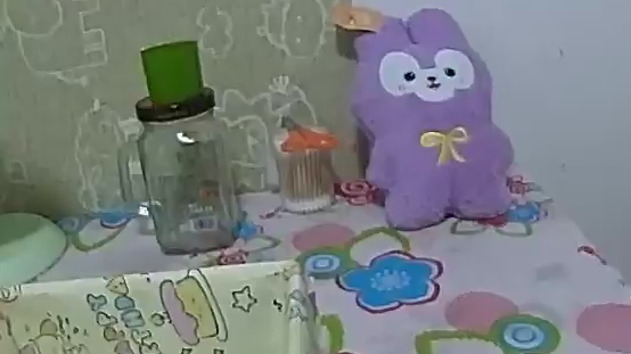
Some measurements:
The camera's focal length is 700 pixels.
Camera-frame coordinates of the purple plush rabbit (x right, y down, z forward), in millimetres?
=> [120, -39, 621]
